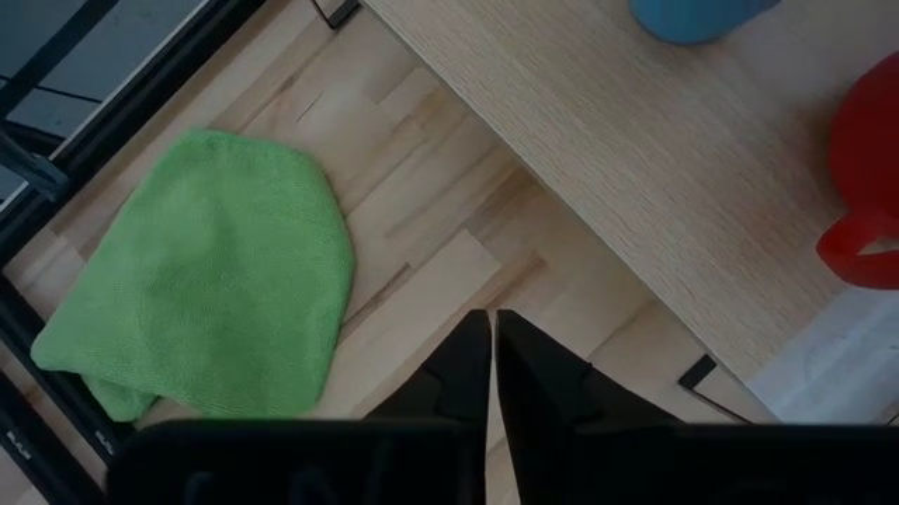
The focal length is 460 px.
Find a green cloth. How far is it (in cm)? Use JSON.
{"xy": [194, 321], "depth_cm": 32.0}
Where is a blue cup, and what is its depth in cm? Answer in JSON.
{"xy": [688, 21], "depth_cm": 17.6}
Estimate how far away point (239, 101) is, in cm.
36.9
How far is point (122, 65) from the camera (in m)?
1.421
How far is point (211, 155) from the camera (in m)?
0.355
